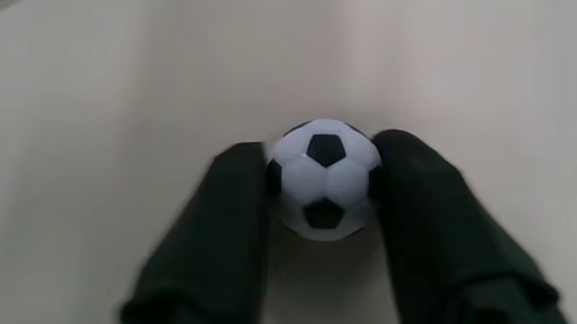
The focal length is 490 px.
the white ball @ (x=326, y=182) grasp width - 1.6 cm.
